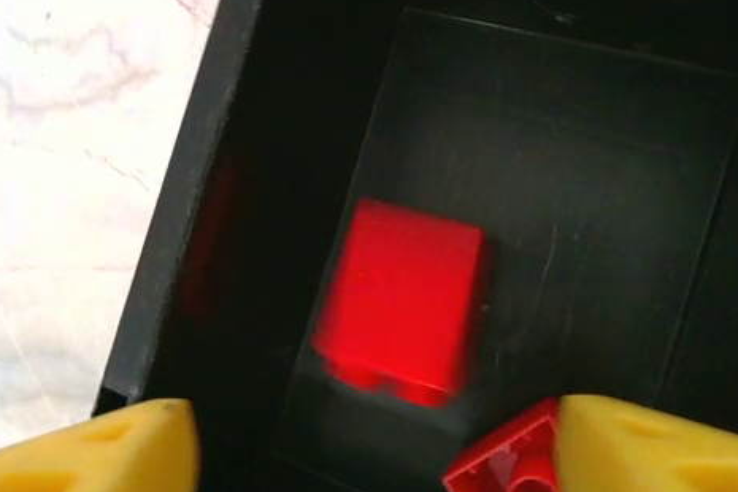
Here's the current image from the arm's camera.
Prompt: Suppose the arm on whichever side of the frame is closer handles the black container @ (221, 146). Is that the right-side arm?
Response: no

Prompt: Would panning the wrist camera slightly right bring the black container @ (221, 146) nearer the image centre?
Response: no

